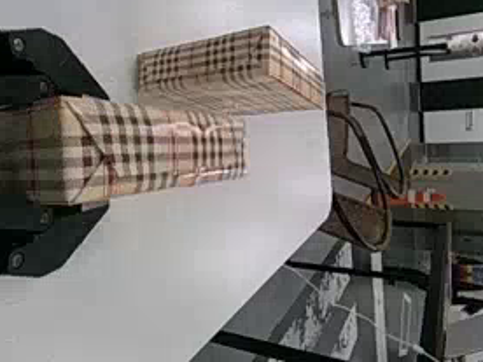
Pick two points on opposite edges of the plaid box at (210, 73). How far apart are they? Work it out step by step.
Physical span ~ 12.4 cm
Opposite edges: (139, 79), (312, 66)
Apparent span = sqrt((312 - 139)**2 + (79 - 66)**2) = 173 px
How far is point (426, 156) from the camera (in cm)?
962.9
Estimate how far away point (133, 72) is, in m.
0.278
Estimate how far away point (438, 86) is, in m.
9.195
